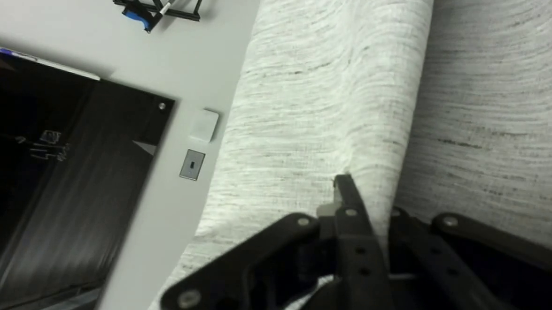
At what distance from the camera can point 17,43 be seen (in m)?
1.42

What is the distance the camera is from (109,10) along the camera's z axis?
148.3 cm

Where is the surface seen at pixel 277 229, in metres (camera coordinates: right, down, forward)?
(0.001, 0.025, 0.117)

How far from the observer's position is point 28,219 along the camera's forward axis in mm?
1257

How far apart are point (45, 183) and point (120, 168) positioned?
257mm

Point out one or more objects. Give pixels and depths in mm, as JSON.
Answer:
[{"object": "pale grey wall", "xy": [79, 26], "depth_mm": 1457}, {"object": "small grey rectangular plate", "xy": [192, 164], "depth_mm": 1364}, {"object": "large glossy black panel", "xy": [79, 185], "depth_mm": 1312}]

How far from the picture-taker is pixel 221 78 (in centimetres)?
145.3

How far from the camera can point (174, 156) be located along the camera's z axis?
1.37m

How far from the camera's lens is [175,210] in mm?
1323

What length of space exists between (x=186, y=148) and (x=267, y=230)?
4.302 ft

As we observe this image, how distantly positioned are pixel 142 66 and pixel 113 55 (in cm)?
12.7

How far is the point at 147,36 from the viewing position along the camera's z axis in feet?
4.83

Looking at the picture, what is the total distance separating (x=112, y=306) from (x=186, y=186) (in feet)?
1.58

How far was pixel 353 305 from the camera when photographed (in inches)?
2.93

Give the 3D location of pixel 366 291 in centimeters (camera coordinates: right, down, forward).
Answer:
(2.1, 3.2, 7.9)

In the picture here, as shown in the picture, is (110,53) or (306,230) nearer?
(306,230)

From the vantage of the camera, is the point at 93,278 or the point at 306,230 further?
the point at 93,278
